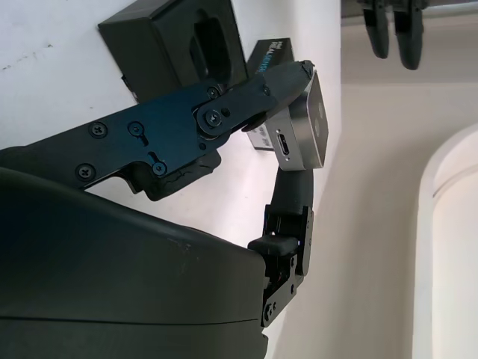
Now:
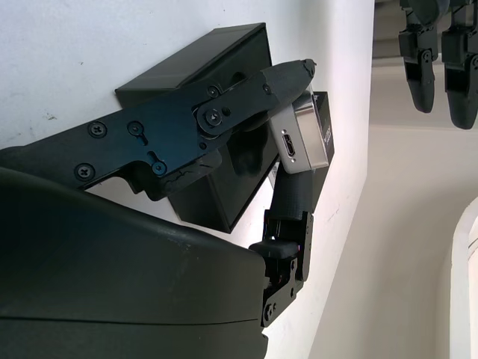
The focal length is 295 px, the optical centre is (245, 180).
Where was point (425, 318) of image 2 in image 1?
[396, 256]
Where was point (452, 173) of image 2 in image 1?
[418, 125]
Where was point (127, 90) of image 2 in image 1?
[109, 23]
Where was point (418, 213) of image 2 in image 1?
[389, 164]
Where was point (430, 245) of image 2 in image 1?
[400, 192]
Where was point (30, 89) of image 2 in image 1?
[27, 18]
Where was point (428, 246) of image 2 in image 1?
[398, 193]
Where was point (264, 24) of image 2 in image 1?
out of view
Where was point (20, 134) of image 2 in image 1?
[25, 57]
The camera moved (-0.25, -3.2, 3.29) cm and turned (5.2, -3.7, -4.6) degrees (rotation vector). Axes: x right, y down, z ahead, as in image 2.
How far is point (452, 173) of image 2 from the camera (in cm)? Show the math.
In image 1: (418, 125)
Lens distortion: small
Without the rotation = (418, 125) rotated by (-5.2, 3.7, 4.6) degrees = (446, 166)
Parallax in y = 166 - 173 = -7 px, too small to triangulate
Estimated depth ~ 113.9 cm
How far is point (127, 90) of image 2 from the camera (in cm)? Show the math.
In image 1: (109, 23)
Lens distortion: small
Without the rotation = (109, 23) rotated by (-5.2, 3.7, 4.6) degrees = (148, 50)
Parallax in y = 50 - 90 = -40 px
Pixels from centre = 50 - 180 = -130 px
Depth = (focal length * move down - pixels from centre * move ahead) / parallax = (295 * (-3.2) - (-130) * 3.29) / (-40) = (-944 - (-427.7)) / (-40) = -516.3 / (-40) = 12.9 cm
